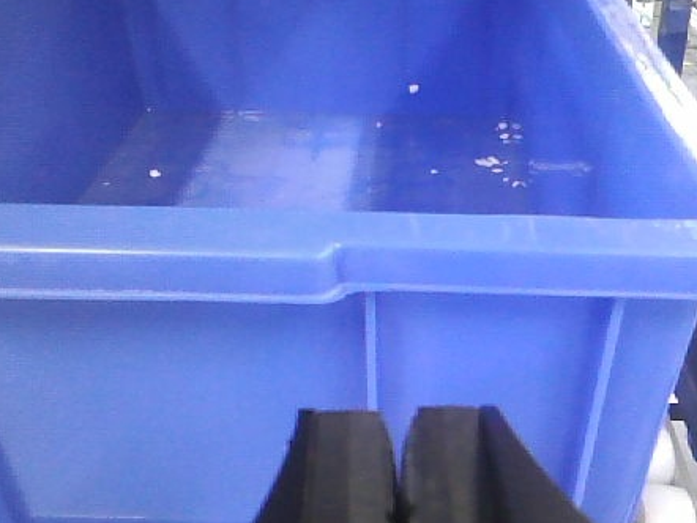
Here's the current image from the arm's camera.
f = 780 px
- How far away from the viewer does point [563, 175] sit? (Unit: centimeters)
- 43.0 cm
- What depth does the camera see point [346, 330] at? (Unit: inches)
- 8.9 in
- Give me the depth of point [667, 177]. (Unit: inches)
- 9.9 in
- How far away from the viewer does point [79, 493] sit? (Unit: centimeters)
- 27.9 cm
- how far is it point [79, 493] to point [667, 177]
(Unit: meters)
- 0.227 m
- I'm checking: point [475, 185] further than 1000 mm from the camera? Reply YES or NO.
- NO
